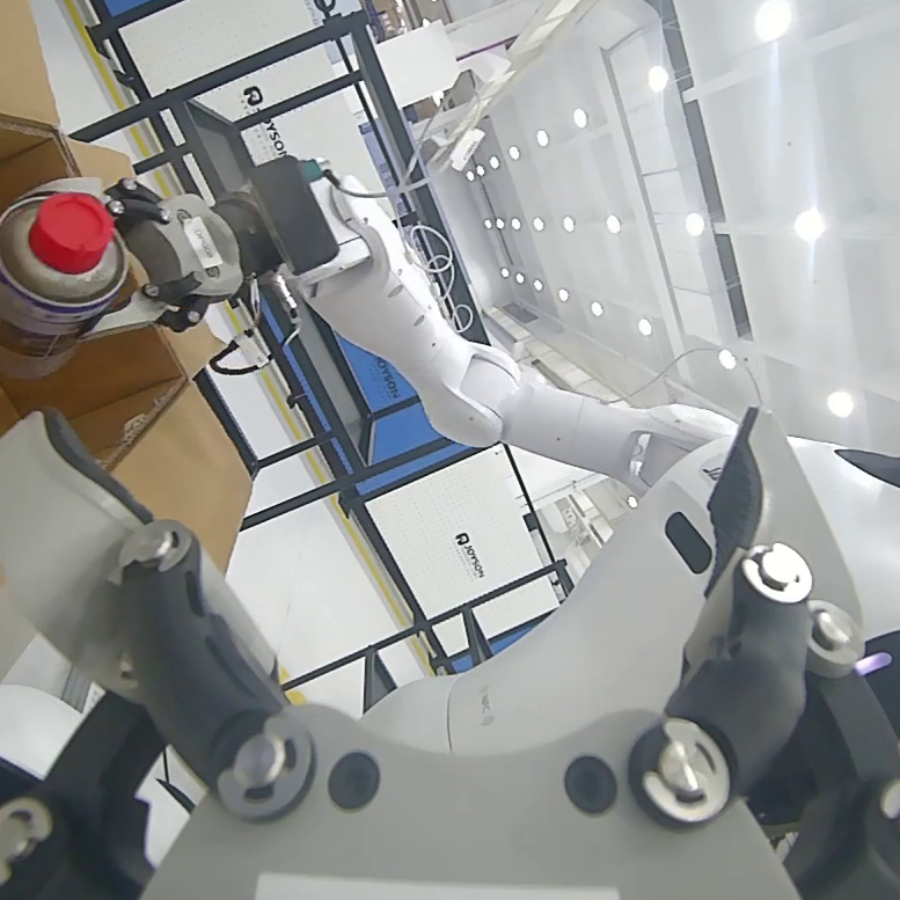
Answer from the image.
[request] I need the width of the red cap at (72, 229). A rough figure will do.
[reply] Looks like 4 cm.
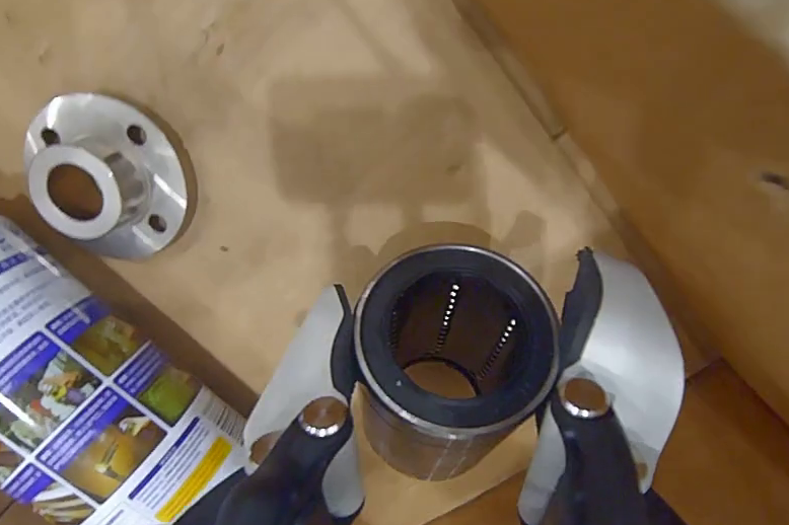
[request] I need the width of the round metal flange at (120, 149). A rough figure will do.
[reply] Looks like 6 cm.
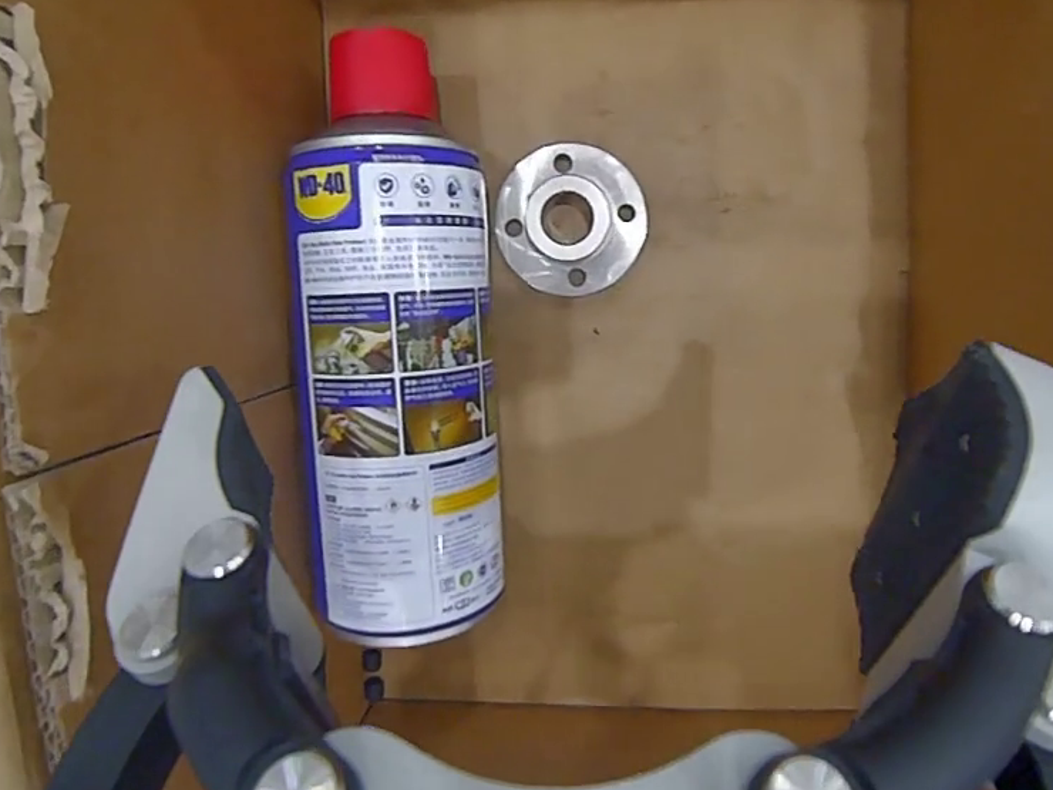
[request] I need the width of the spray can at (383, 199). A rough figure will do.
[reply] Looks like 6 cm.
